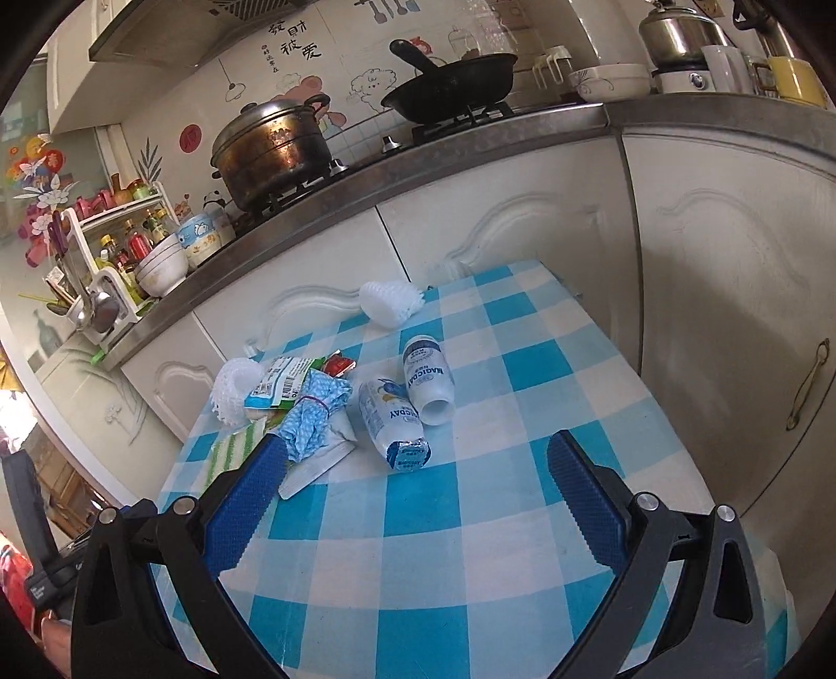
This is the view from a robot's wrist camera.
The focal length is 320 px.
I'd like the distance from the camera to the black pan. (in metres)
0.465 m
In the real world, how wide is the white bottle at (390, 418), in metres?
0.040 m
